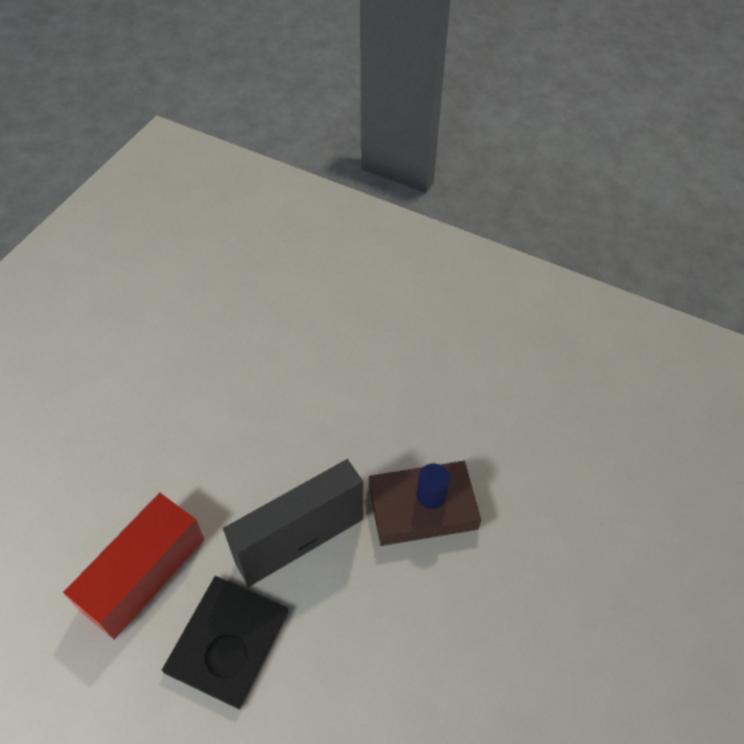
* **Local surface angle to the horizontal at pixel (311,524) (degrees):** 90
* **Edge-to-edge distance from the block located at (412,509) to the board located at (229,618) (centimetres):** 10.4
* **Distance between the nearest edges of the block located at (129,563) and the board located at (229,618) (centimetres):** 3.6
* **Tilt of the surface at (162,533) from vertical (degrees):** 90
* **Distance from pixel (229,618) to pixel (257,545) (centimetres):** 8.1
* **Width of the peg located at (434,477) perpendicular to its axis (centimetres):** 2.9
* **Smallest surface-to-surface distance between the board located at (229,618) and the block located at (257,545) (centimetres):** 0.5
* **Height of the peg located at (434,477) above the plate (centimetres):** 3.7
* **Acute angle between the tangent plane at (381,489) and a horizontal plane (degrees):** 0
